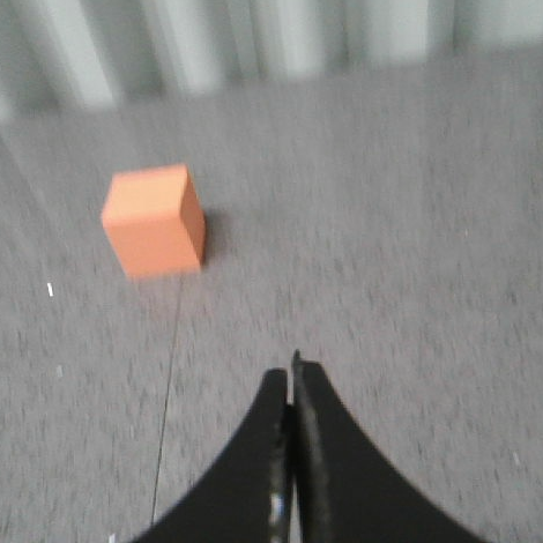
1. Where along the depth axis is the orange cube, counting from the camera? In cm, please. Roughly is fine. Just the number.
42
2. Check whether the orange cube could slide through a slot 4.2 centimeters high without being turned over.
No.
